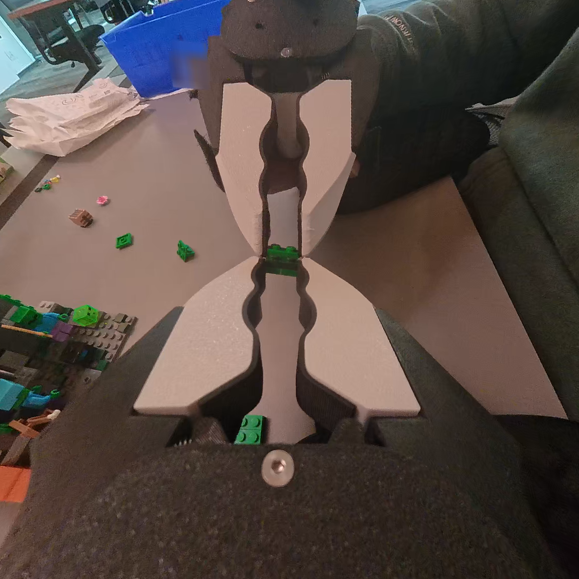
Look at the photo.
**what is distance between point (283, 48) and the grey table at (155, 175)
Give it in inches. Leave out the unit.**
11.3

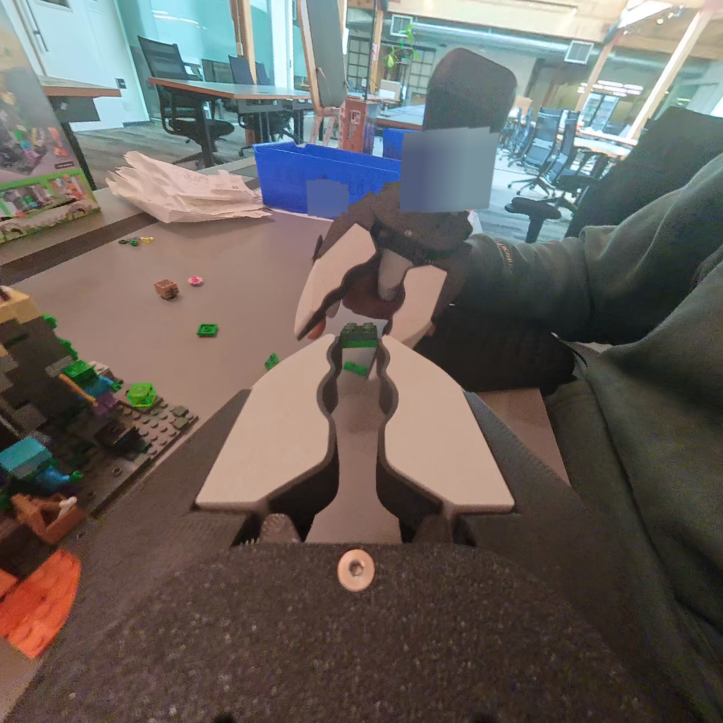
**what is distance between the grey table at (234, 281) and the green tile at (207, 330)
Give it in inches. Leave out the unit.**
4.3

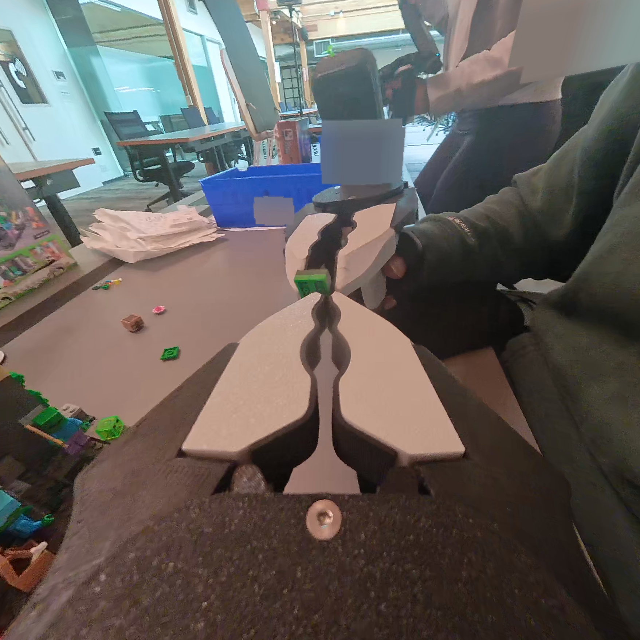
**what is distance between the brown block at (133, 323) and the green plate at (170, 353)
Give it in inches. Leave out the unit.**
3.1

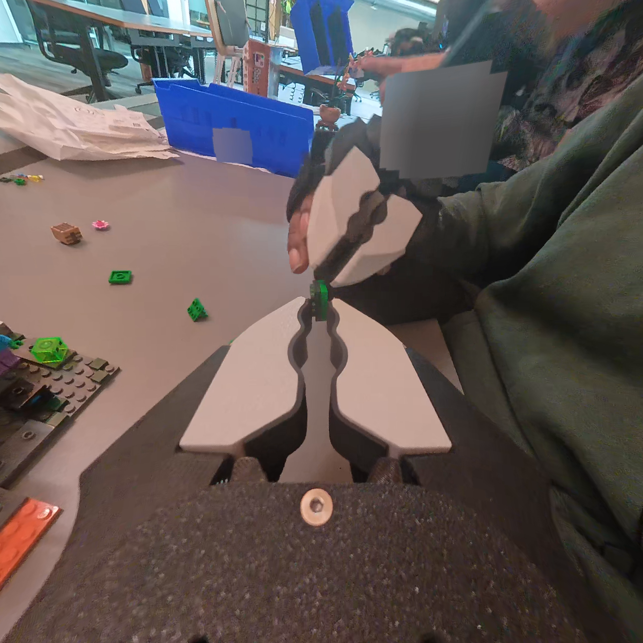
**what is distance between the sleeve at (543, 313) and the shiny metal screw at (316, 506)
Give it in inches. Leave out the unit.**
10.1

